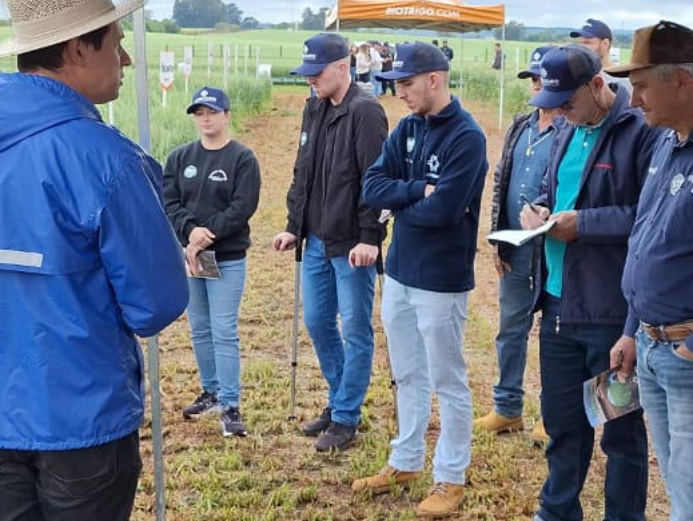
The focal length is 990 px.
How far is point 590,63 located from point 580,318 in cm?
95

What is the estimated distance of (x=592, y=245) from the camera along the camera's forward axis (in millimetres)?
3577

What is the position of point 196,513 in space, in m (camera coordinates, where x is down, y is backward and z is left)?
(1.09, -4.54, 0.64)

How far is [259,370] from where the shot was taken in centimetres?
672

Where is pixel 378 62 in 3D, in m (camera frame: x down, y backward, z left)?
(-5.77, -28.24, -0.95)

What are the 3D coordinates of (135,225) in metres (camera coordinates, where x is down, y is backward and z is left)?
(-0.09, -2.36, 0.49)

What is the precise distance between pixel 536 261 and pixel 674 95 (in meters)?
2.02

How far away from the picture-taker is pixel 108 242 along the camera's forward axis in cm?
233

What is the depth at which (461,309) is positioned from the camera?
4.27 metres

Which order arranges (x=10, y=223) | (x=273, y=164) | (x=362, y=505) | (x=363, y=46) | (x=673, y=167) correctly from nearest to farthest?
(x=10, y=223) < (x=673, y=167) < (x=362, y=505) < (x=273, y=164) < (x=363, y=46)

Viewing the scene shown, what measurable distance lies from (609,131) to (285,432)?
2.64 metres

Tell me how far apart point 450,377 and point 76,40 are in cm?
243

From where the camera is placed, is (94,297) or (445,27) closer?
(94,297)

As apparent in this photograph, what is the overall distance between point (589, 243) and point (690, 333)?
0.92 meters

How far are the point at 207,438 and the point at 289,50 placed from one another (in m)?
66.3

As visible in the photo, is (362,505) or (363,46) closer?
(362,505)

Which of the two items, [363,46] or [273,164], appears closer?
[273,164]

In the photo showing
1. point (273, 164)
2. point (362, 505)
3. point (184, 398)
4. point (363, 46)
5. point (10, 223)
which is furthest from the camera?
point (363, 46)

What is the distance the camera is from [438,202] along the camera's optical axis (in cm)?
415

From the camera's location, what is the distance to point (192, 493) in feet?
15.6

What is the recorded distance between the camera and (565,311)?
11.9 feet

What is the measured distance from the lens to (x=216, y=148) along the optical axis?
5.36m

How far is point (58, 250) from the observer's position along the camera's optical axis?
2.33 metres
